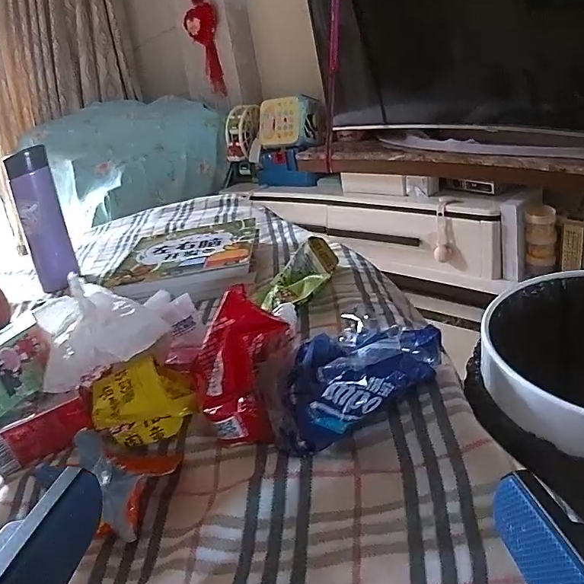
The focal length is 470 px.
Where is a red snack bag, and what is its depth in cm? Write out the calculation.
Location: (246, 333)
Edge pixels: (227, 442), (249, 298)
Size in pixels = sqrt((249 - 227)^2 + (442 - 298)^2) = 146 px
Actual size ≈ 8.3 cm
Depth = focal length * actual size / size in pixels = 470 * 8.3 / 146 = 26.7 cm
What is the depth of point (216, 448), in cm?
26.9
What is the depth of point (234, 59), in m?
1.798
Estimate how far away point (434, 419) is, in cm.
24.2
